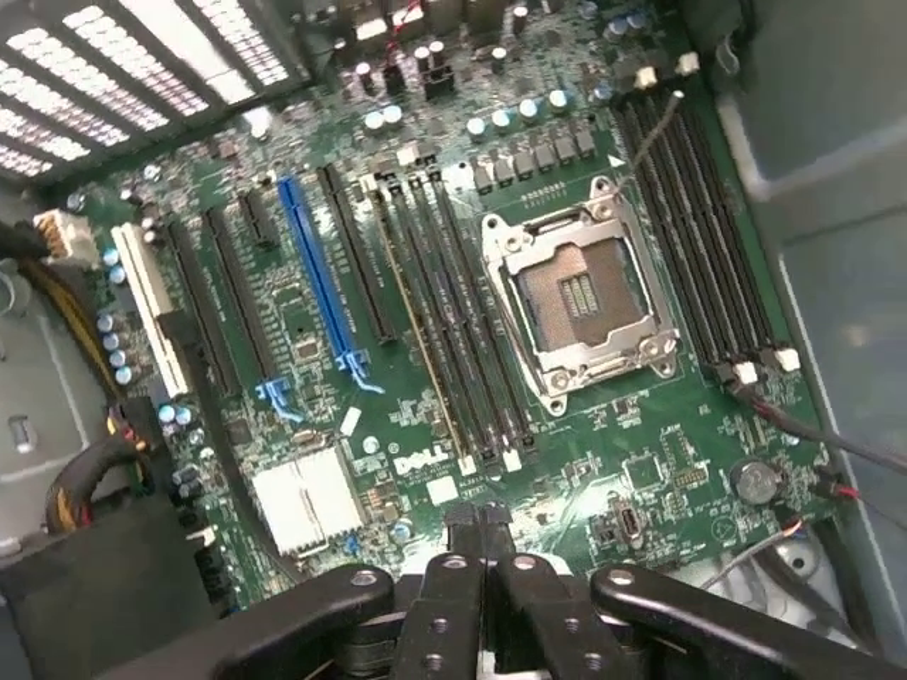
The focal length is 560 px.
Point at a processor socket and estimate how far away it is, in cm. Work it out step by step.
Position in the image: (571, 272)
Opposite edges: (551, 213), (607, 377)
Size in pixels = √((607 − 551)² + (377 − 213)²) = 173 px
True size ≈ 8.4 cm
Depth = focal length × true size / size in pixels = 560 × 8.4 / 173 = 27.2 cm
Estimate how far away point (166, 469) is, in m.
0.275
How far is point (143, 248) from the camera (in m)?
0.273
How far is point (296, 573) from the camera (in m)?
0.281
